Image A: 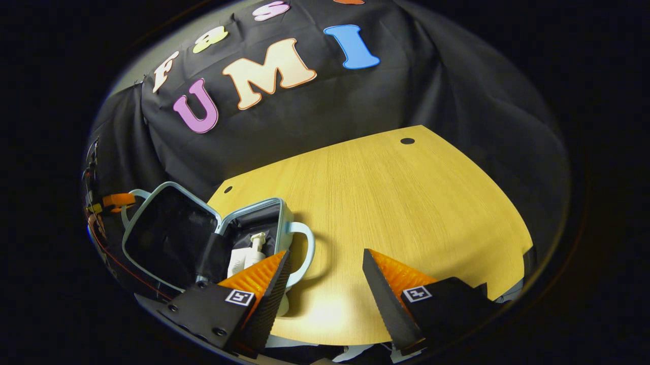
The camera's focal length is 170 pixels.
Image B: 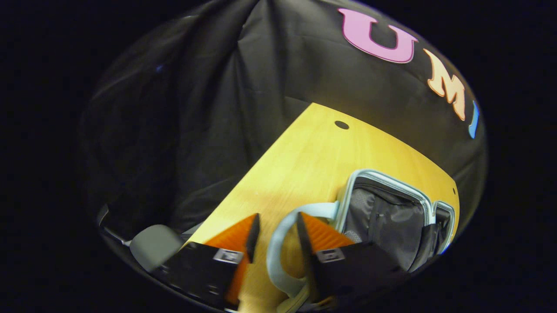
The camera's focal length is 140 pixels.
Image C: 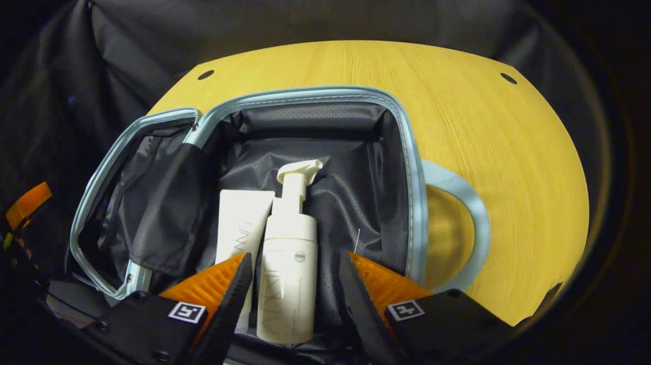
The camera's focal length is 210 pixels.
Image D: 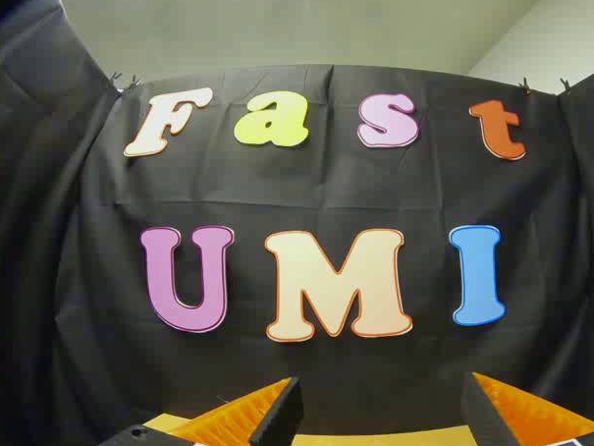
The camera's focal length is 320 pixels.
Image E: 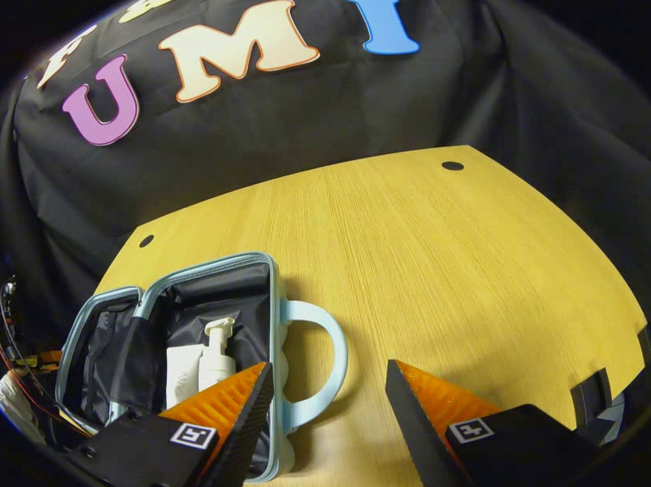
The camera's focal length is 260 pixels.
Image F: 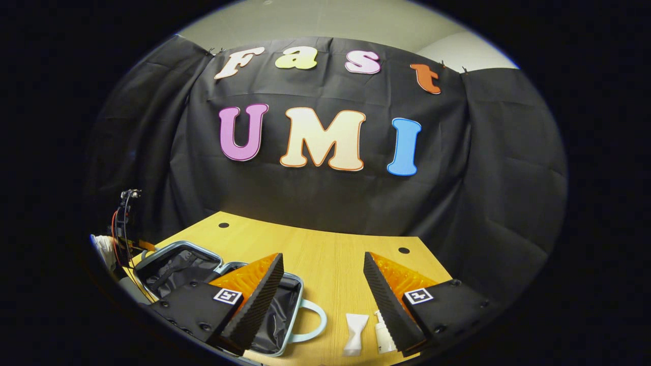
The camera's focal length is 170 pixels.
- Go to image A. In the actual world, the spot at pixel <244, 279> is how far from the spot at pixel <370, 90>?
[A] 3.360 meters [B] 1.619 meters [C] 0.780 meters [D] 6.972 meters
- C
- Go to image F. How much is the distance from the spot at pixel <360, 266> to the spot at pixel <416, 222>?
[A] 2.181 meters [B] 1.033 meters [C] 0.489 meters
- C
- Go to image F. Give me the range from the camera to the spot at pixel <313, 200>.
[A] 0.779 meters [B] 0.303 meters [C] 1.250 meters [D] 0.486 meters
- A
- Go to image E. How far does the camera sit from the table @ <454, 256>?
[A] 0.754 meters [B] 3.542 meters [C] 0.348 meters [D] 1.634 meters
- C
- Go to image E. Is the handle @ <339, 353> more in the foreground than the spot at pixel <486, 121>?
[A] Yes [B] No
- A
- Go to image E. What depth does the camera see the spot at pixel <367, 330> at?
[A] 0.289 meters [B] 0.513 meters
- A
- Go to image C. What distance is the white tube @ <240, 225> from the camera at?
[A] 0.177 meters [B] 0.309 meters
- A
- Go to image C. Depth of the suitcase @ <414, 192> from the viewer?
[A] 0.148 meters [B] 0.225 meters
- A
